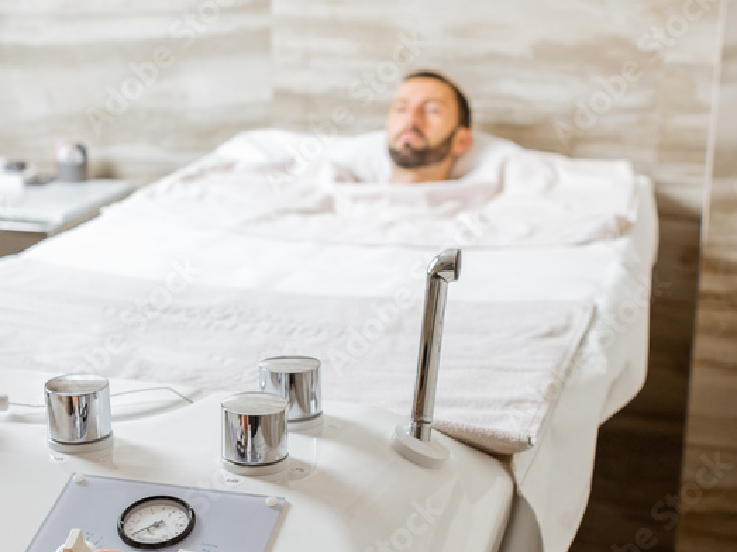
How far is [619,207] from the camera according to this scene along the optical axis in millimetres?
2295

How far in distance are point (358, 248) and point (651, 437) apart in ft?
3.54

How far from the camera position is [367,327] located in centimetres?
161

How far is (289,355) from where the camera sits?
4.69ft

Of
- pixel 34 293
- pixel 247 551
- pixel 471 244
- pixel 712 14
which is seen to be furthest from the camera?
pixel 712 14

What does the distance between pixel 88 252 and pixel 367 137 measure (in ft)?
2.90

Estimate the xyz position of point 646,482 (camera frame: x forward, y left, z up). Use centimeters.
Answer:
(285, -65, -48)

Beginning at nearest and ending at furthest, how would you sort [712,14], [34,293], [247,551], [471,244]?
[247,551] < [34,293] < [471,244] < [712,14]

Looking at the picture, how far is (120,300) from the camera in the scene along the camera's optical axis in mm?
1683

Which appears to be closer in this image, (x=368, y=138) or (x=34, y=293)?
(x=34, y=293)

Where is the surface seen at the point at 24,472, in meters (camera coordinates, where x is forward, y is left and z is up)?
(1.14, 0.34, -0.19)

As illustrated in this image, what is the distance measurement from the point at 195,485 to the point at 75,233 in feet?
3.49

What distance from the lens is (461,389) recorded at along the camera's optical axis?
4.53 ft

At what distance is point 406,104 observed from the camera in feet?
8.21

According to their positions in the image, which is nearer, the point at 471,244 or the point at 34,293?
the point at 34,293

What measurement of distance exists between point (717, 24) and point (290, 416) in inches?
69.5

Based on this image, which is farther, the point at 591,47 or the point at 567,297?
the point at 591,47

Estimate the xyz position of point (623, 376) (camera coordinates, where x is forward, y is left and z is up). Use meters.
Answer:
(1.76, -0.37, -0.15)

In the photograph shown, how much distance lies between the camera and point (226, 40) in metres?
2.95

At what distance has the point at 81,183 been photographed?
9.78ft

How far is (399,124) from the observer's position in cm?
250

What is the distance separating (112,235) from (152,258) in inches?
6.9

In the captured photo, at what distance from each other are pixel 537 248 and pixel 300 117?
101 centimetres
